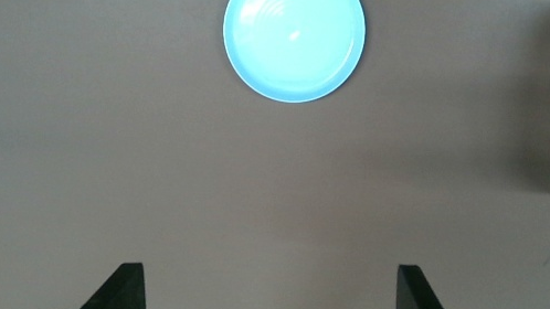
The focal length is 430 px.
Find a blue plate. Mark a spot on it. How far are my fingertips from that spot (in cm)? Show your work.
Where the fingertips would meet: pixel (270, 288), depth ≈ 16.4 cm
Blue plate: pixel (295, 18), depth ≈ 56.4 cm
Forward = object depth − fingertip depth = 56.4 − 16.4 = 40.0 cm
Right of the fingertips ≈ 0.8 cm
Down from the fingertips ≈ -20.6 cm
Distance = √(forward² + right² + down²) = √(40.0² + 0.8² + (-20.6)²) = 45.0 cm
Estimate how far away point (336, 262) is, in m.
0.640
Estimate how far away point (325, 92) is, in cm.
57.3
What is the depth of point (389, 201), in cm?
61.4
